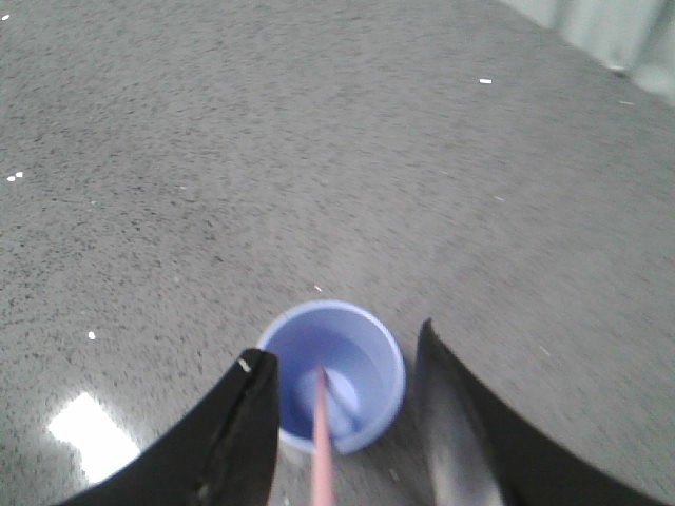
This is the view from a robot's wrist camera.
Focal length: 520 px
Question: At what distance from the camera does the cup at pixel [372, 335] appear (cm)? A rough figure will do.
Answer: Roughly 29 centimetres.

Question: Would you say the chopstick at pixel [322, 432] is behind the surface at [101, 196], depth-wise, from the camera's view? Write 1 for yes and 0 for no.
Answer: 0

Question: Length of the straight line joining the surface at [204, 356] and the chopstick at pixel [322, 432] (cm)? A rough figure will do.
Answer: Just about 17 centimetres.

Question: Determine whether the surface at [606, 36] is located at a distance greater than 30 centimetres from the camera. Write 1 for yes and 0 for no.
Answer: 1

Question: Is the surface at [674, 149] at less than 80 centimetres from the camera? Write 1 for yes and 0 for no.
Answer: 1

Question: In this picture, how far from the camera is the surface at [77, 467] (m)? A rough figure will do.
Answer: Approximately 0.34 metres.

